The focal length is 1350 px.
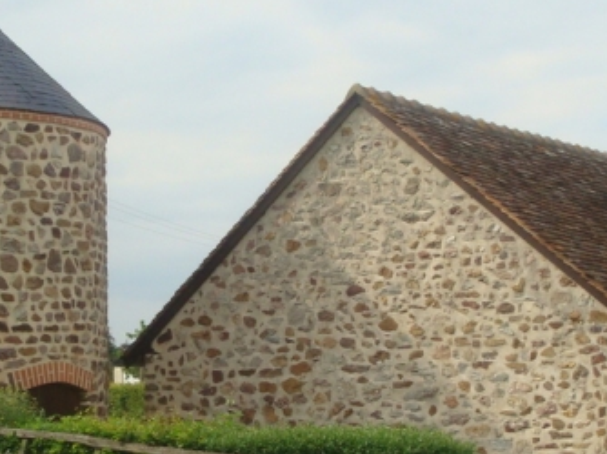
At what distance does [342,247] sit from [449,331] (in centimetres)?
198

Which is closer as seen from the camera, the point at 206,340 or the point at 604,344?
the point at 604,344

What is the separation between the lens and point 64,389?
18.5 meters

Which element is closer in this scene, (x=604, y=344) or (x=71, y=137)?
(x=604, y=344)

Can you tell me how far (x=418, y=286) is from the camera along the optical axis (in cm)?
1684

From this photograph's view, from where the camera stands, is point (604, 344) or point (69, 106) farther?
point (69, 106)

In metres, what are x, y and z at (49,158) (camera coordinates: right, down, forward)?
(-3.42, -0.92, 18.10)

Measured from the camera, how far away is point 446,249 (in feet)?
54.6

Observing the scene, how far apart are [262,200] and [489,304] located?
12.5 ft

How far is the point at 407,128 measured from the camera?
1714 centimetres

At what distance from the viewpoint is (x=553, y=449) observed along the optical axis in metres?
15.5

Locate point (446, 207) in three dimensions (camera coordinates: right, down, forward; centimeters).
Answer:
(175, -23, 1669)

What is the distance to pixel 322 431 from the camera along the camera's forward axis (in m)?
13.1

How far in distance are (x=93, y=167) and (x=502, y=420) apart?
22.5 ft

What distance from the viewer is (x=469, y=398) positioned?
1626 centimetres

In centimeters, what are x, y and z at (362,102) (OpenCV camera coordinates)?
(77, -162, 1765)

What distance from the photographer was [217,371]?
60.8 ft

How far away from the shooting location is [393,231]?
17172 mm

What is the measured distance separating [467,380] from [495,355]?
490mm

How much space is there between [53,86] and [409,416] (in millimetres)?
6849

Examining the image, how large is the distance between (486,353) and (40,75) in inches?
294
